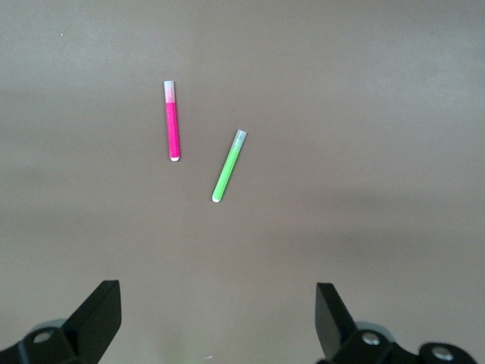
(1) What sign is the magenta-pink pen at (x=168, y=84)'s horizontal offset from centre if leftward counts as positive, positive or negative?
Solution: Positive
(2) To get the magenta-pink pen at (x=168, y=84) more centred, should the arm rotate the camera a bit right?
Solution: No
